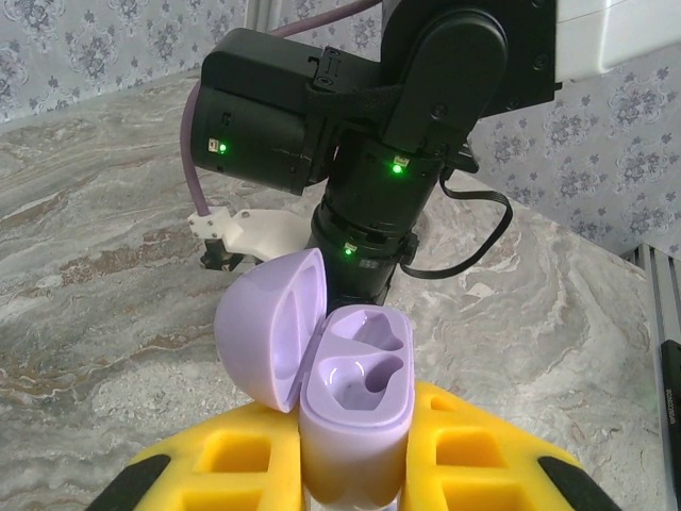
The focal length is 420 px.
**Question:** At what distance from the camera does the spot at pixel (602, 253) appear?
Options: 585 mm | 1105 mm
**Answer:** 585 mm

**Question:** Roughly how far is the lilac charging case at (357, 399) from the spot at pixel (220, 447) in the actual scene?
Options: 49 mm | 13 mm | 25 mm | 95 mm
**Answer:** 25 mm

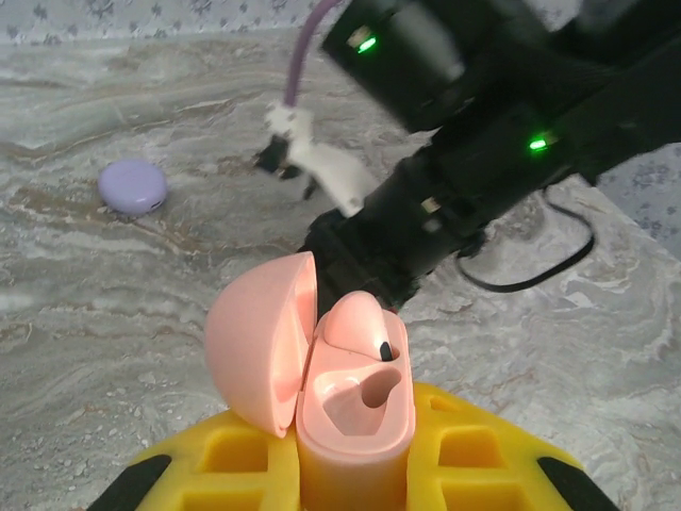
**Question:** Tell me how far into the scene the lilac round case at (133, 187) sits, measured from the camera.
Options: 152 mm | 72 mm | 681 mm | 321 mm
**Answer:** 321 mm

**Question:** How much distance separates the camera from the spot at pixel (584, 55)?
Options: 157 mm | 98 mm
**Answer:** 157 mm

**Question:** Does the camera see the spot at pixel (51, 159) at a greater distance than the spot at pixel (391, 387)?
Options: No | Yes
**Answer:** Yes

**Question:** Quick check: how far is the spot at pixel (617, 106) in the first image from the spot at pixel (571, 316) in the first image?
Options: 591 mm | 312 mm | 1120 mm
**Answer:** 312 mm

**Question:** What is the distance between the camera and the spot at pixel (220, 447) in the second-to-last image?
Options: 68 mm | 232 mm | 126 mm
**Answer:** 68 mm

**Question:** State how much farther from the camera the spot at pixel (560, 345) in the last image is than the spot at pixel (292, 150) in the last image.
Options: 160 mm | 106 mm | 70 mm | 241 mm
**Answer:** 160 mm

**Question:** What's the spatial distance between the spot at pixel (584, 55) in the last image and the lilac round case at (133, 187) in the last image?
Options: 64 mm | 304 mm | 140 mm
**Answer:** 304 mm

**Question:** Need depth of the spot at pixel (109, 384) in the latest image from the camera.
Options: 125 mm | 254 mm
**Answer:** 254 mm

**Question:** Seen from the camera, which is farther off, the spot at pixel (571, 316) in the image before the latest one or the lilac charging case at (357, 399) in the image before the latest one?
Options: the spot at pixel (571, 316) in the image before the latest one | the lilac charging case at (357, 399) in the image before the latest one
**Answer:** the spot at pixel (571, 316) in the image before the latest one

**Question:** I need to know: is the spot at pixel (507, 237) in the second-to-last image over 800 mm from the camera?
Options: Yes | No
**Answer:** No

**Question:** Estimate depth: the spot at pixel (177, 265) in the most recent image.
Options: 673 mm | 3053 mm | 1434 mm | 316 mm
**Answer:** 316 mm

